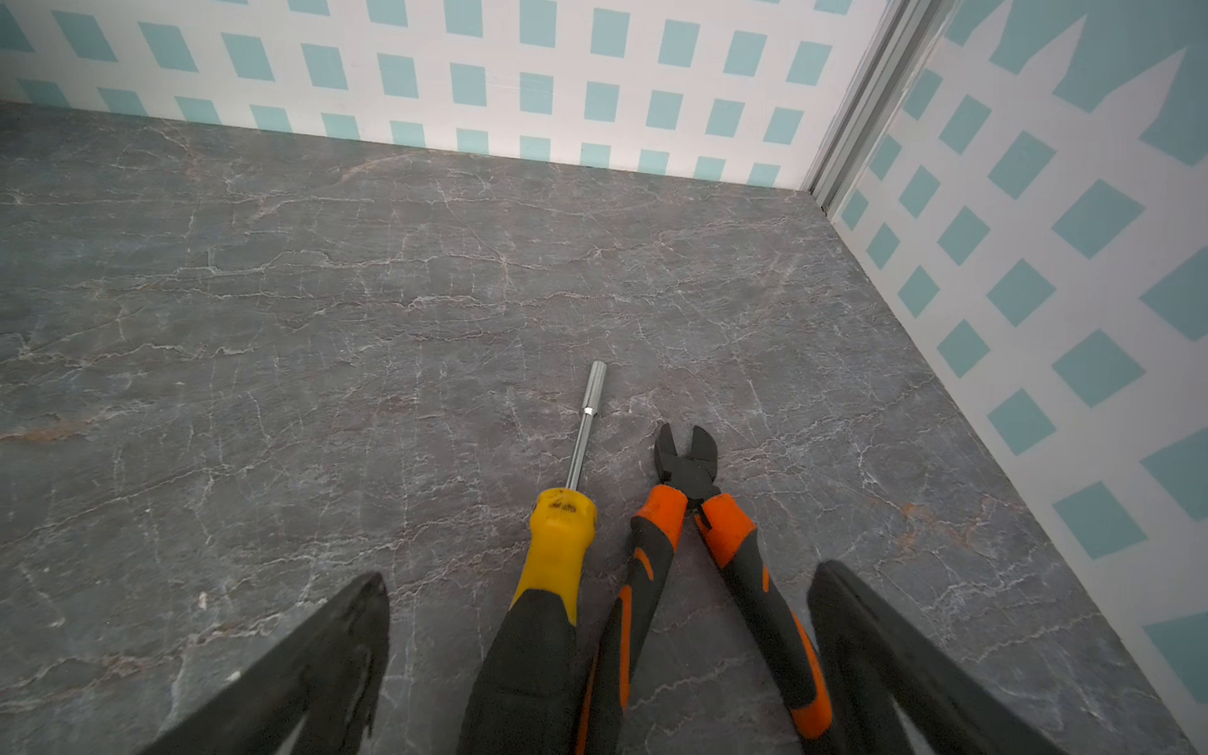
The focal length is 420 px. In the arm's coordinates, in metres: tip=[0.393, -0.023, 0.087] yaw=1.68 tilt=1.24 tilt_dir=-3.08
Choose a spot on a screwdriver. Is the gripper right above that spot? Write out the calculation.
Screwdriver: pixel (522, 706)
Where the gripper would land: (577, 663)
Offset right in the image: about -0.015 m
Offset up in the image: about -0.010 m
Image right, in the arm's axes = (cos(yaw), sin(yaw)) = (cos(1.68), sin(1.68)) = (-0.109, 0.994)
Image up, in the arm's axes = (-sin(yaw), cos(yaw)) = (-0.994, -0.109)
Move = offset right * image right + offset up * image up = -0.015 * (-0.109, 0.994) + (-0.010) * (-0.994, -0.109) = (0.012, -0.014) m
New position = tip + move = (0.393, -0.023) + (0.012, -0.014) = (0.405, -0.037) m
Length of the move = sqrt(0.012^2 + (-0.014)^2) = 0.018 m
Lined up (within 0.02 m)? 0.018 < 0.02, so yes
